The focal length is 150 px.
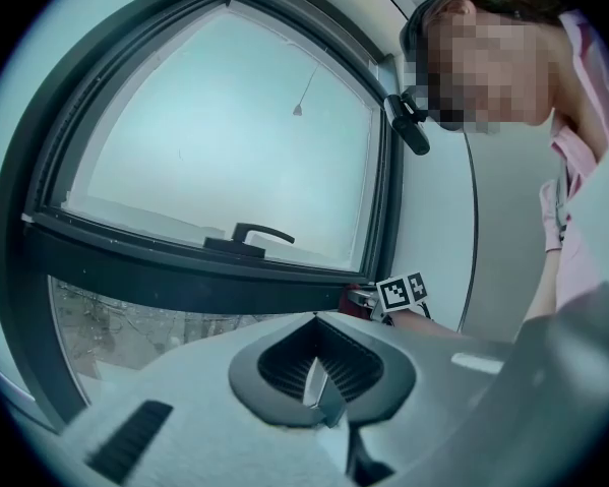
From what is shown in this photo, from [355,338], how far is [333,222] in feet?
1.36

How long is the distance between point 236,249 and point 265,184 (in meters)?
0.16

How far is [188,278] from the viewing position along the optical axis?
0.687 ft

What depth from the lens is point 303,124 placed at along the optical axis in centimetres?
36.7

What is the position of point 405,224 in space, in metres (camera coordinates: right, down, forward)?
(0.354, -0.067, 0.479)

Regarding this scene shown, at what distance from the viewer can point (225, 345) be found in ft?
0.22

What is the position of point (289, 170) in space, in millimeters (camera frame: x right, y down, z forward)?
(-39, -183, 361)

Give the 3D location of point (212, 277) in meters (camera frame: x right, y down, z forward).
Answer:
(-0.151, 0.056, 0.232)

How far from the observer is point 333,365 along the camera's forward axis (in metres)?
0.09

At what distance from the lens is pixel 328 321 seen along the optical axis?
93mm

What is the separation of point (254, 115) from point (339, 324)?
1.422 feet

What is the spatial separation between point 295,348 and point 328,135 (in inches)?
20.98

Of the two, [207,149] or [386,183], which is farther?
[386,183]

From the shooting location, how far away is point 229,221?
0.30m

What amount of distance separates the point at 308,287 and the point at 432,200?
0.49 metres

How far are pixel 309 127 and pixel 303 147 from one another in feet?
0.25

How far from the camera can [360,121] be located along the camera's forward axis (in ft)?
1.66

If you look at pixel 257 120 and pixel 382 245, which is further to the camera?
pixel 382 245

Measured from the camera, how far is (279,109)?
0.32 m

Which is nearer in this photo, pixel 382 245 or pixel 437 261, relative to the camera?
pixel 437 261

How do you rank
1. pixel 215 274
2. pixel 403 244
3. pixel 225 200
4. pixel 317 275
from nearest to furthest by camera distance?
pixel 215 274, pixel 225 200, pixel 317 275, pixel 403 244

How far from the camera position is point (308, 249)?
1.379 feet

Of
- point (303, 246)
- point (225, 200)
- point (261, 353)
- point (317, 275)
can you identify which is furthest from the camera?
point (303, 246)
